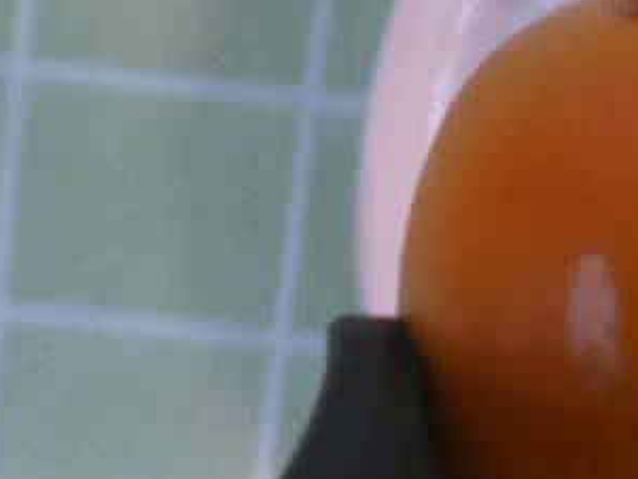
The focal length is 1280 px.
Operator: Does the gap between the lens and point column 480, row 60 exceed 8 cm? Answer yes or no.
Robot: yes
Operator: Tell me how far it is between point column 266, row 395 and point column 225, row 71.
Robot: ~5.4 cm
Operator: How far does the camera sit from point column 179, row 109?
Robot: ~20.7 cm
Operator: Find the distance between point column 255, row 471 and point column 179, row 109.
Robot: ~6.2 cm
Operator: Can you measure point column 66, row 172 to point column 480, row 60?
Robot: ~6.9 cm
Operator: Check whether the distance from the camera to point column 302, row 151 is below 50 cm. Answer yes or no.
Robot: yes
